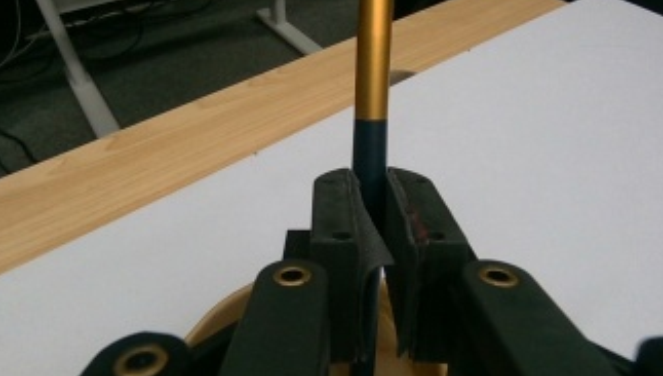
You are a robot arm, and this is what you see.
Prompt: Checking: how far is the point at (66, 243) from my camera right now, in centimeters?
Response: Roughly 26.0 cm from the viewpoint.

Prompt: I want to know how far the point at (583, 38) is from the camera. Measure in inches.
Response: Its depth is about 15.2 in.

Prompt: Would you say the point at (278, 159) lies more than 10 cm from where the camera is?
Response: Yes.

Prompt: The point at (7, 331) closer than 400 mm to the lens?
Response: Yes.

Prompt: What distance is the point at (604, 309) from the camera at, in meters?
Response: It's about 0.217 m away.

